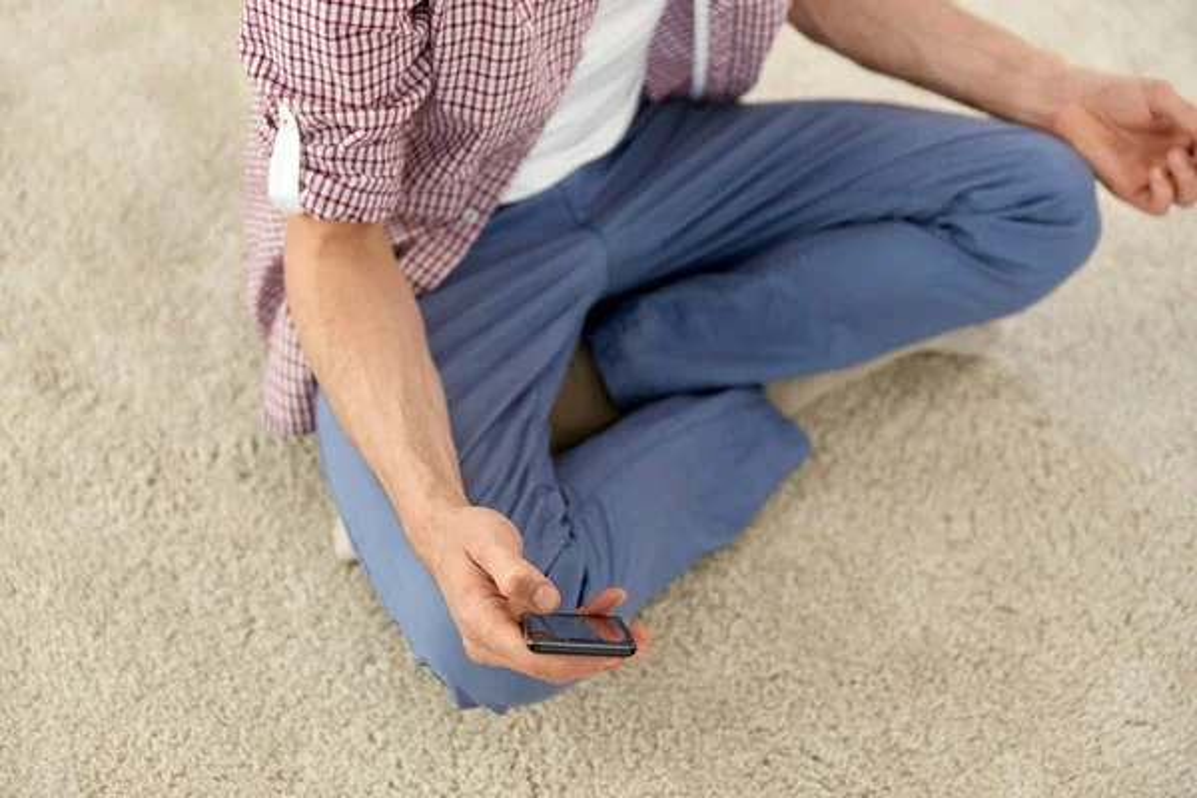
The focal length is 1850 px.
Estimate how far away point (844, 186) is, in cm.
160.2
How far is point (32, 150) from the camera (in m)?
1.863
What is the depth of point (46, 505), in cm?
160.7
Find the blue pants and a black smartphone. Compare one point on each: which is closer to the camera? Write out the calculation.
Blue pants: pixel (701, 330), depth ≈ 159.8 cm
Black smartphone: pixel (579, 635), depth ≈ 121.8 cm
Depths: 121.8 < 159.8
Closer to the camera: black smartphone
